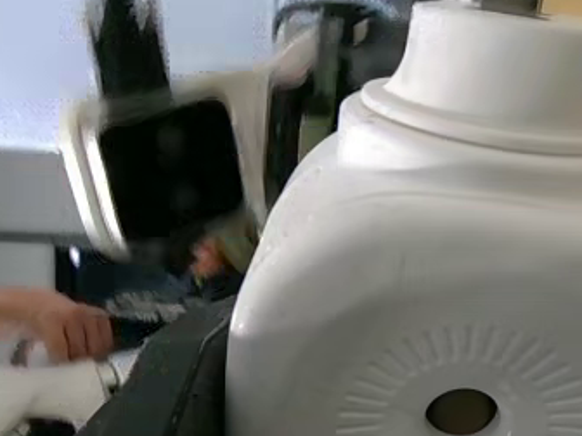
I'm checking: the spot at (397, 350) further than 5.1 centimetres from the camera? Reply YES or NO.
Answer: YES
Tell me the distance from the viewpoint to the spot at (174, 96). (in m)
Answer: 0.217 metres
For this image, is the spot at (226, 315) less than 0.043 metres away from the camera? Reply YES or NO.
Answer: NO
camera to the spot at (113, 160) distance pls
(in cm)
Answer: 20.7 centimetres
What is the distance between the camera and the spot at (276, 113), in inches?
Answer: 10.0 inches
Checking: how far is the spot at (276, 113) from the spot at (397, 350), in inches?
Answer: 7.4 inches
